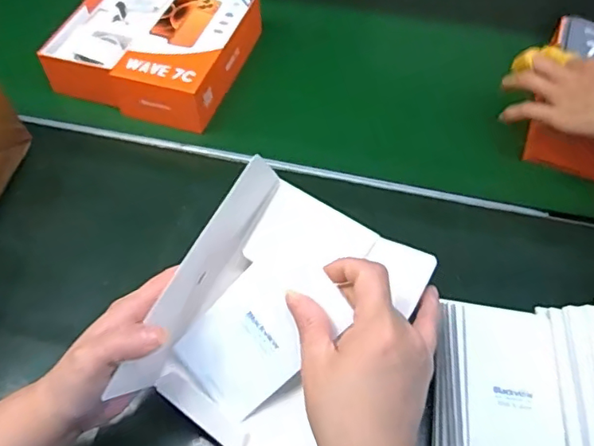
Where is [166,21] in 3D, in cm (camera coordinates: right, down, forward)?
(-13.9, -21.6, 58.5)

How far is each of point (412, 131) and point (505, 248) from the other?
17.6 cm

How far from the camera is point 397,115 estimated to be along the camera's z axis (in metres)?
0.596

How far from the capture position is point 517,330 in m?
0.403

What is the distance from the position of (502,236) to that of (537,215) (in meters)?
0.055

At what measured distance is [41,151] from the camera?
555 millimetres

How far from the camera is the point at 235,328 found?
1.135 feet

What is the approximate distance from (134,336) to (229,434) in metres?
0.100

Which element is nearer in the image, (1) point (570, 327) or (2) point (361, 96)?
(1) point (570, 327)

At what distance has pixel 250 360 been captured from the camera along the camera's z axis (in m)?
0.345

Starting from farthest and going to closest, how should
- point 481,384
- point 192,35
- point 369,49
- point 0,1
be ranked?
point 0,1, point 369,49, point 192,35, point 481,384

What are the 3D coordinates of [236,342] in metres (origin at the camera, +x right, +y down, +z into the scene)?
(-0.039, 0.076, 0.347)

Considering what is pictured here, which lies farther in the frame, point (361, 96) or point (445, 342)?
point (361, 96)

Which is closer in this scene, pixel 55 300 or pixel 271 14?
pixel 55 300

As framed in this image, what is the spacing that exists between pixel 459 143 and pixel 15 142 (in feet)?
1.456

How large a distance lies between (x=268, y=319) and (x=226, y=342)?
3.6cm

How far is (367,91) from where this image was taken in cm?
61.6

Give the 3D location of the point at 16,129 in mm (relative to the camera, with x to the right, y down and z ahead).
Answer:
(-274, -91, 533)

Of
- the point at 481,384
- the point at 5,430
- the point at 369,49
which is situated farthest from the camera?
the point at 369,49

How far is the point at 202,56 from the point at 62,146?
171 millimetres

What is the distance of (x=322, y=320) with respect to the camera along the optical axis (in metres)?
0.304

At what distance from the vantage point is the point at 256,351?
34.2 centimetres

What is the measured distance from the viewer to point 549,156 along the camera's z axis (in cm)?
55.2
